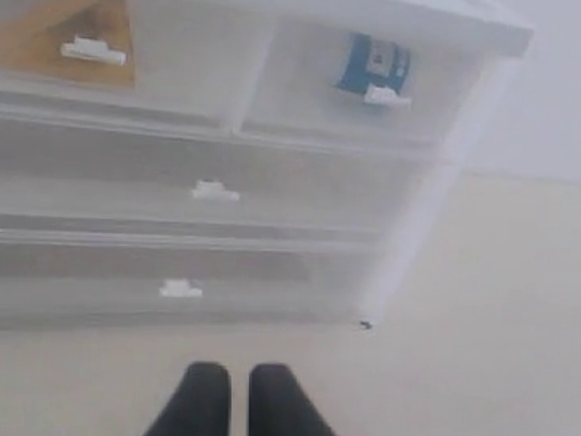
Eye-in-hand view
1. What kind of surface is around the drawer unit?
The drawer unit is on a plain, light beige surface.
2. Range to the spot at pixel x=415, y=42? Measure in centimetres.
44.5
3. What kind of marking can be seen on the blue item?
The blue item has a paler, greyish patch on it.
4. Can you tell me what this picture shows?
A pale, see-through drawer unit with white handles holds a blue item and a brown item in its top drawers, with two dark gripper fingers at the bottom edge of the view.
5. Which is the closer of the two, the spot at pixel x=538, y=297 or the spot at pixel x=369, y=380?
spot at pixel x=369, y=380
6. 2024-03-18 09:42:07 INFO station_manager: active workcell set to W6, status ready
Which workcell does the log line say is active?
The log line says the active workcell is W6.
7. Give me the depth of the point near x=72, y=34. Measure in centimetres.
39.0
